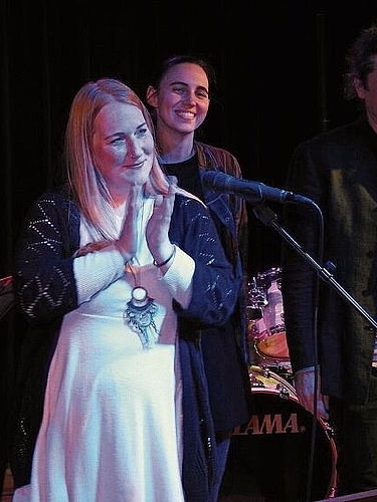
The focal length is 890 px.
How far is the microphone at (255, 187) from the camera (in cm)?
210.9
